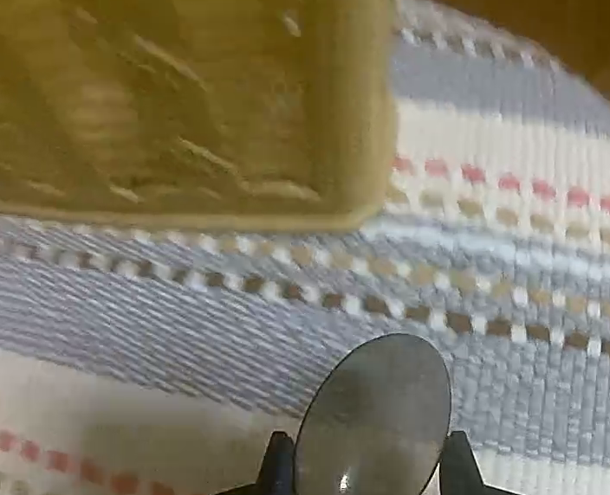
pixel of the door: Not in frame
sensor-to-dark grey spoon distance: 11.9 cm
